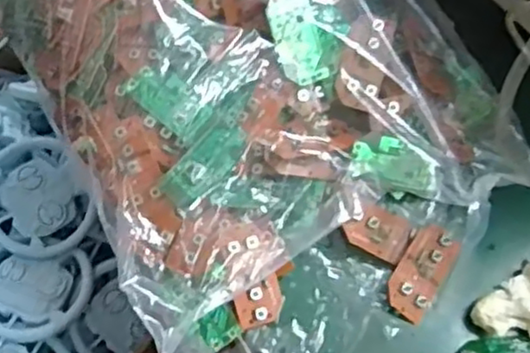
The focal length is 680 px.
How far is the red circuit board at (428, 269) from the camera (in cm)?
41.8
